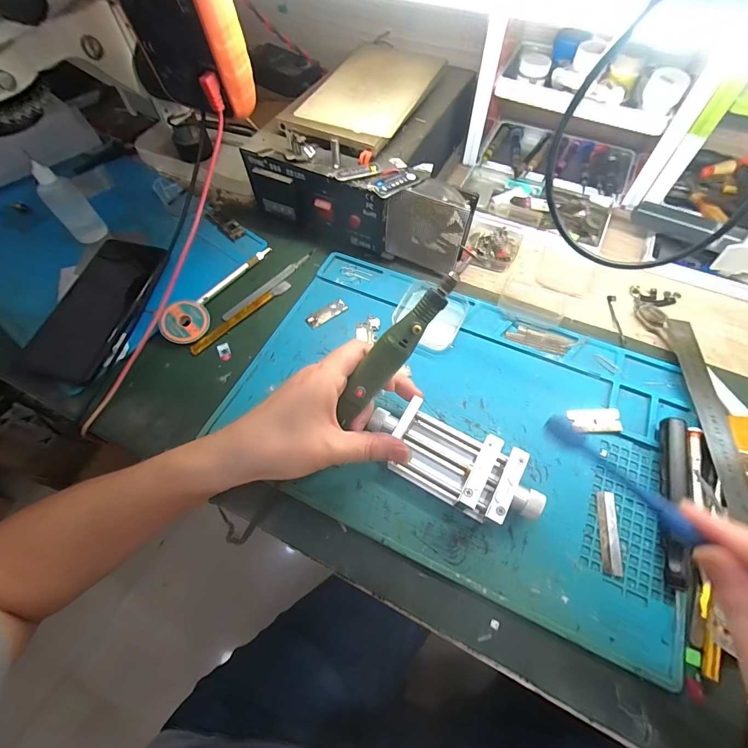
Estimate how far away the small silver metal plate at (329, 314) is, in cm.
36.9
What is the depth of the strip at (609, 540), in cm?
26.9
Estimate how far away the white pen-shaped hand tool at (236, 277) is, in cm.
40.2
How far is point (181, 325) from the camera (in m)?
0.360
